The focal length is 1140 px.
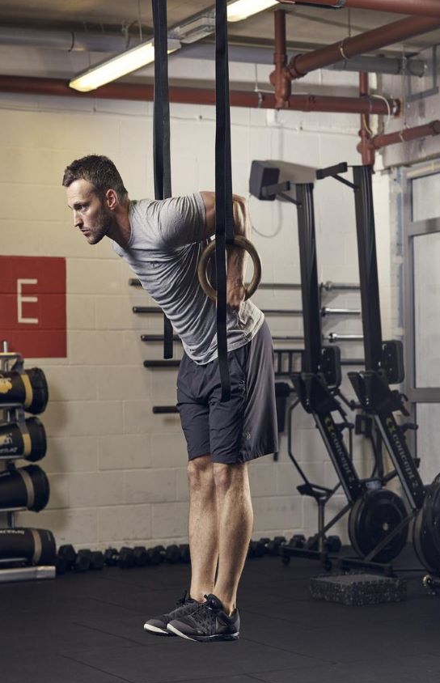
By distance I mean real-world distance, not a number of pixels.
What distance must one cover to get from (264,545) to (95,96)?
10.1 ft

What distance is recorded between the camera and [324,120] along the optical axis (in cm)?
801

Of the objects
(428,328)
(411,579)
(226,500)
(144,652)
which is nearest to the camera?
(226,500)

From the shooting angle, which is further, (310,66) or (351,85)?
(351,85)

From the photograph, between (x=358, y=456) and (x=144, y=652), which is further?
(x=358, y=456)

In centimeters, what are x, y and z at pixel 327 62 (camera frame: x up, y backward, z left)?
(164, -675, -63)

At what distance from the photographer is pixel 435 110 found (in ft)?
25.1

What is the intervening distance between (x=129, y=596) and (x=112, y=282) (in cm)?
213

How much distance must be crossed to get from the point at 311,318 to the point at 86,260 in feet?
4.92

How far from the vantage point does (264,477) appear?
303 inches

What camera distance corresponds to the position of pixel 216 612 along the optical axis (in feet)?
7.93

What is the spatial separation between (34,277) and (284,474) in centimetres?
218

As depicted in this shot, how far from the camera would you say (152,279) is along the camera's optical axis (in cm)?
247

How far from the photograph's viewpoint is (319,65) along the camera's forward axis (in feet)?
22.4

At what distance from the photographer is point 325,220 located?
26.2 feet

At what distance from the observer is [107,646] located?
16.0 feet

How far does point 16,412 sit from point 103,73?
203 centimetres

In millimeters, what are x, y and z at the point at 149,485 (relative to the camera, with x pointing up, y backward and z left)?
(-935, -7394, 461)

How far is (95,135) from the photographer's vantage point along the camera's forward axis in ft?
24.0

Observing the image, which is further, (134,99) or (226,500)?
(134,99)

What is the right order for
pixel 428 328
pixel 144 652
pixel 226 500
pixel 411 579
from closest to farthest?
1. pixel 226 500
2. pixel 144 652
3. pixel 411 579
4. pixel 428 328

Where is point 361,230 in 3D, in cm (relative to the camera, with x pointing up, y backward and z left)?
(65, -666, -82)

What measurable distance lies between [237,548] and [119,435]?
4.94m
